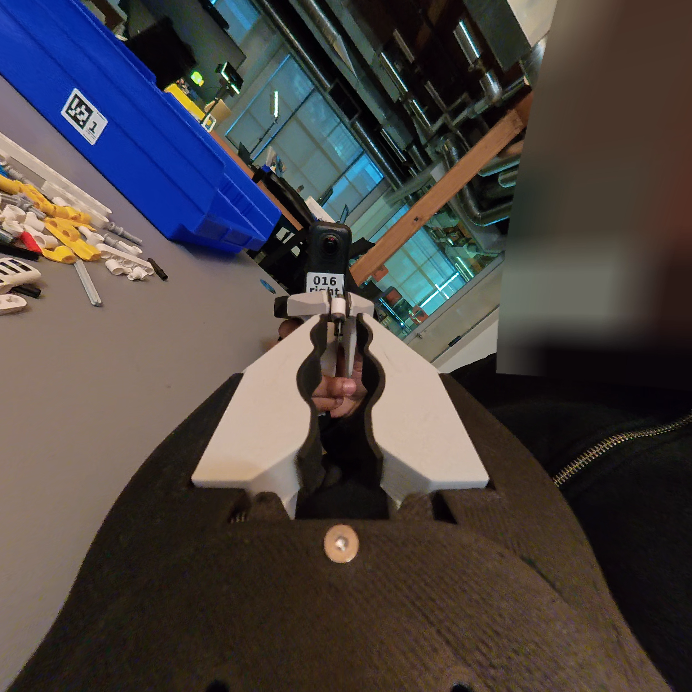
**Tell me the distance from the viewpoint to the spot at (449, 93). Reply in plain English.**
Roughly 3.44 meters from the viewpoint.

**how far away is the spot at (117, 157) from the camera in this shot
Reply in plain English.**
Maybe 0.29 meters.

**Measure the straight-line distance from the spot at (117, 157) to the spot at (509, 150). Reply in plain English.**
Just about 3.15 meters.

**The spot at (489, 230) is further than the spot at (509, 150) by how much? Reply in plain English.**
Estimated 1.47 meters.

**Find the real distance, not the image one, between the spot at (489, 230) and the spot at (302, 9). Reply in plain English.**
Around 3.95 meters.

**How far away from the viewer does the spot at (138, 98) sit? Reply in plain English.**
Around 0.28 meters.

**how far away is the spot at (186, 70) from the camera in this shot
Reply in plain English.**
I'd say 1.84 meters.

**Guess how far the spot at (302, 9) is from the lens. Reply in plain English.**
I'd estimate 3.95 meters.

